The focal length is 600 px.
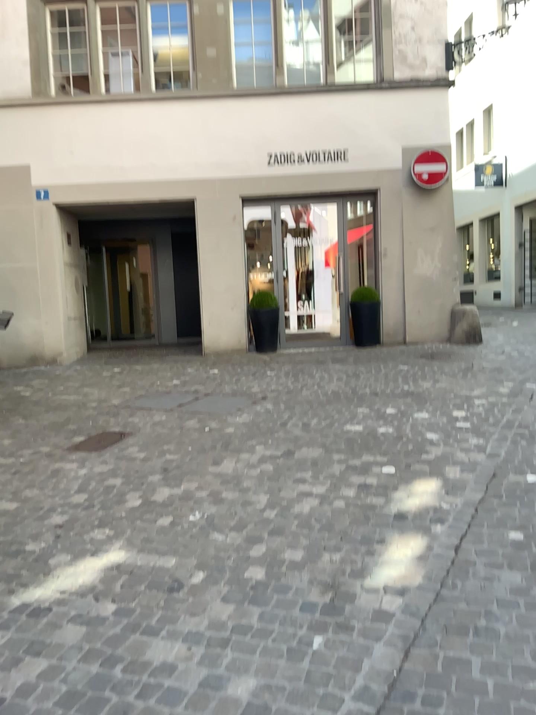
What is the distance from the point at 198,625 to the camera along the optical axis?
7.58ft

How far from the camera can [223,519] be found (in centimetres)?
323

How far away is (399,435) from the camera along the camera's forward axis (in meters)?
4.50

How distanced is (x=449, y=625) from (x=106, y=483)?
2403mm

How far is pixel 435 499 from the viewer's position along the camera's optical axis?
3322mm

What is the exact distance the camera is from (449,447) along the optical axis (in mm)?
4160

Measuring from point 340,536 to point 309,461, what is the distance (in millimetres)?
1132

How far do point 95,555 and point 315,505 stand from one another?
47.2 inches

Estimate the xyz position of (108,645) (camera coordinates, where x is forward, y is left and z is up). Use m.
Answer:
(2.22, 0.60, -1.08)

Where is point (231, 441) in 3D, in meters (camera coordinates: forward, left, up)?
(4.62, 0.29, -0.66)

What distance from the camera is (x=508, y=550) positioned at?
8.87 ft

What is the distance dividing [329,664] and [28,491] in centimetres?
250

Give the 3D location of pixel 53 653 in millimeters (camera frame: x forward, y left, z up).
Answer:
(2201, 797, -1100)

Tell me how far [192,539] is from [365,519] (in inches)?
35.6

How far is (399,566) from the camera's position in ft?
8.66

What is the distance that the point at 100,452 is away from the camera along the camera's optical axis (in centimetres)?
451

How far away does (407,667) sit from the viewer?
2000 millimetres
